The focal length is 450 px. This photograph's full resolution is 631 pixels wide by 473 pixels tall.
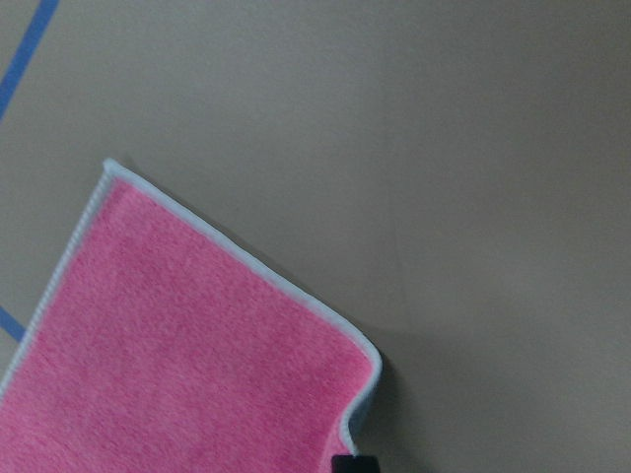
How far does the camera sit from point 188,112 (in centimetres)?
23.1

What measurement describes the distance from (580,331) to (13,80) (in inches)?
12.46

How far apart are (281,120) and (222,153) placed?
34mm

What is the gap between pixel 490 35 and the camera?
0.651 feet

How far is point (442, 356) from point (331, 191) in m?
0.093

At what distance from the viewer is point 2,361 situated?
0.266 metres

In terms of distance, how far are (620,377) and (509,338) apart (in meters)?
0.048

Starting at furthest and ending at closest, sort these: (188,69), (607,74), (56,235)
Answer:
(56,235) > (188,69) > (607,74)

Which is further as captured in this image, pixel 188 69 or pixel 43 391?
pixel 43 391

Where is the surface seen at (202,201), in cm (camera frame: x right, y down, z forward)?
(-5.8, -1.7, 23.3)

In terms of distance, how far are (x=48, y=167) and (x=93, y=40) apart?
72 mm

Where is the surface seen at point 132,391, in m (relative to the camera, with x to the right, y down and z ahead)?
(-0.098, 0.084, 0.243)

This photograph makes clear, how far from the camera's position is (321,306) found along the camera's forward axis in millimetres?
220

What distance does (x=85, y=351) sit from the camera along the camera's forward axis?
250 millimetres

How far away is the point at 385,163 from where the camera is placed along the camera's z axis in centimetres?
21.2

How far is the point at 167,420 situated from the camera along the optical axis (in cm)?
23.9

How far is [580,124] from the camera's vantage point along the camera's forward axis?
0.634ft

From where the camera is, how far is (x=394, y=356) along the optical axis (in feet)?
0.712

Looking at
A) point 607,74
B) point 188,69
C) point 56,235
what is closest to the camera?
point 607,74

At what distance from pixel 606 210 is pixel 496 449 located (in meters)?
0.118

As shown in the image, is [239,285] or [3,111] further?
[3,111]

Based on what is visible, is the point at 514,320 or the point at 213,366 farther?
the point at 213,366

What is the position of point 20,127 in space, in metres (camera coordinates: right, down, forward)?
(-0.165, -0.060, 0.253)
